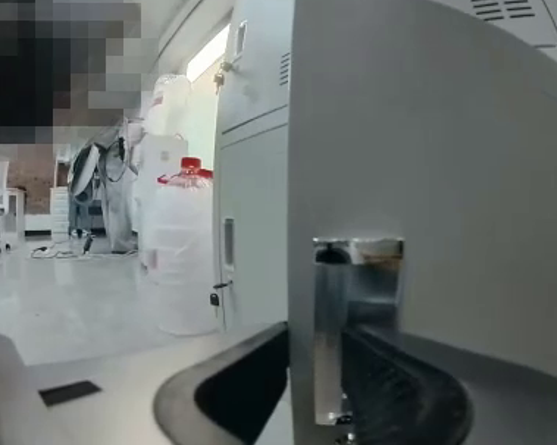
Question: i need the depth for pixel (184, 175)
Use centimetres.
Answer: 64.1 centimetres

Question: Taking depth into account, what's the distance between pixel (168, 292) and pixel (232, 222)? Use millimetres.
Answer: 326 millimetres

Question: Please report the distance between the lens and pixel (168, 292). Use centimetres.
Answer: 58.3 centimetres

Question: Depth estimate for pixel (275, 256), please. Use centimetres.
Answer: 35.1 centimetres

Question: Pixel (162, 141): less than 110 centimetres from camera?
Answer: nope

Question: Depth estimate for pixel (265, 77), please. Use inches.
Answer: 14.0 inches

